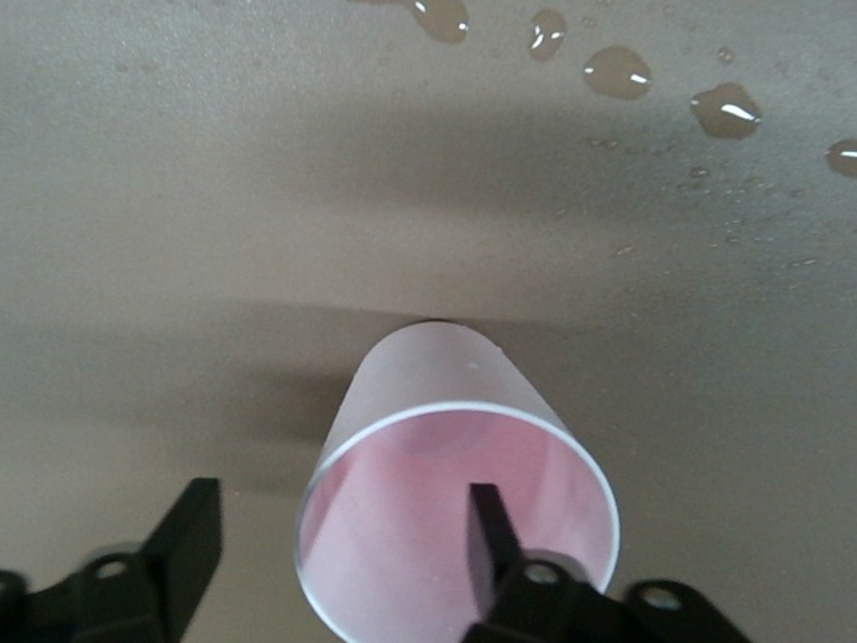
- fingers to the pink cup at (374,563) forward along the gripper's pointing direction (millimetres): 12
